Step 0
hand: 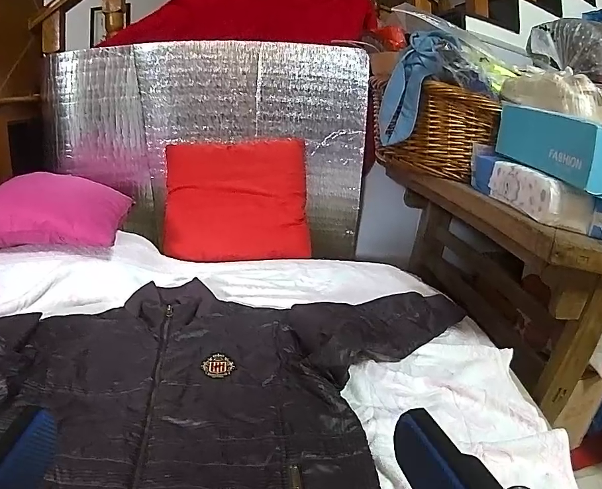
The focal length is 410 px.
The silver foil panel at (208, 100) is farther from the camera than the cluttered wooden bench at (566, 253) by 615 millimetres.
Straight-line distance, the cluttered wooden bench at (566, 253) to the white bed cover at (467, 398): 263 millimetres.
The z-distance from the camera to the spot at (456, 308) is 796 millimetres.
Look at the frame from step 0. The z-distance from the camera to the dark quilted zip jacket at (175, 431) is 421 millimetres.
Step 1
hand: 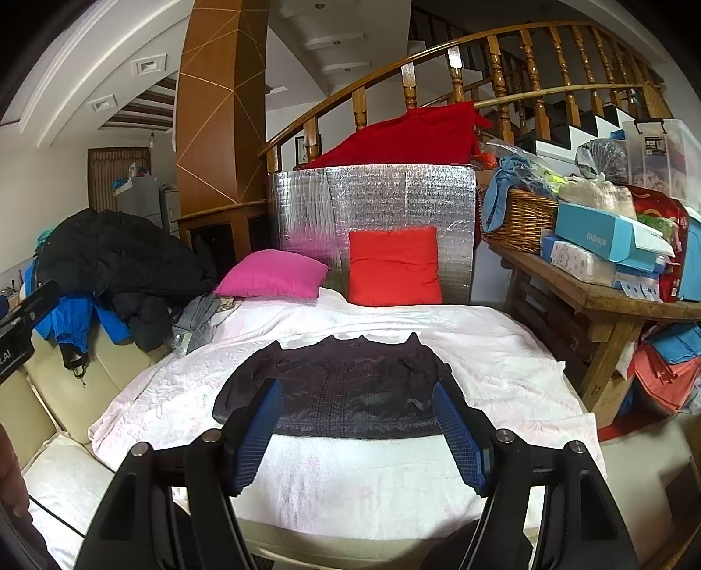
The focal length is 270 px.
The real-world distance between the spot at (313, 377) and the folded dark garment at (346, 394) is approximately 95 millimetres.
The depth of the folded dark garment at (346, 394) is 484 millimetres.
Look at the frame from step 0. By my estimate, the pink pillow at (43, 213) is 746 millimetres from the camera.
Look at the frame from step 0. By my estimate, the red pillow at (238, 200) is 1098 millimetres from the camera.
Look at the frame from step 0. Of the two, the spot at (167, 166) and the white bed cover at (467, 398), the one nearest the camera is the white bed cover at (467, 398).
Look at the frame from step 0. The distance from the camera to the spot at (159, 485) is 344 millimetres.
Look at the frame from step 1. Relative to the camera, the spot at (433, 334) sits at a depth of 770 millimetres.
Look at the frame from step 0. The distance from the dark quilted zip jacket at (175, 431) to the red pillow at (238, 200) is 757 millimetres.
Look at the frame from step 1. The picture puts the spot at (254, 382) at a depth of 549 millimetres.
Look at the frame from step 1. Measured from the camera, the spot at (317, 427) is 446 millimetres away.
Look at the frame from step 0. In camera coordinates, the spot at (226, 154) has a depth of 1159 millimetres.
